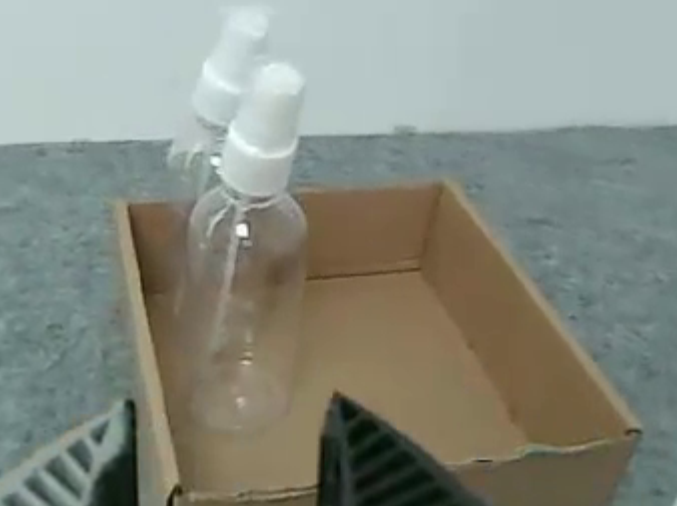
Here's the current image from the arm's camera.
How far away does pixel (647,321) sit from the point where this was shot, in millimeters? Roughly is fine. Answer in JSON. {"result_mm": 429}
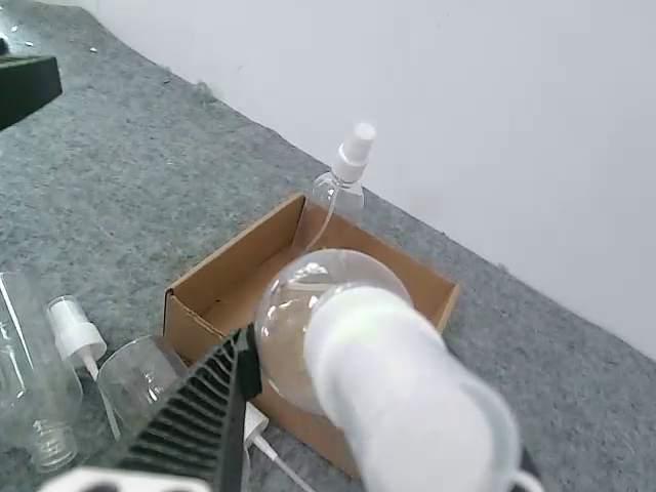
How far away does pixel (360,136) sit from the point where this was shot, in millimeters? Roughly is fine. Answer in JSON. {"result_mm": 326}
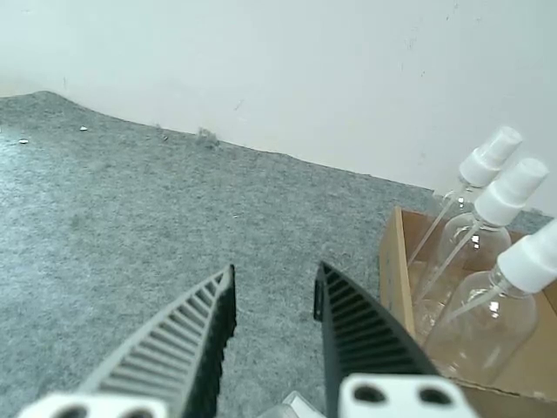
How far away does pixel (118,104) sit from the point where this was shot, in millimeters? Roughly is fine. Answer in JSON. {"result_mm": 625}
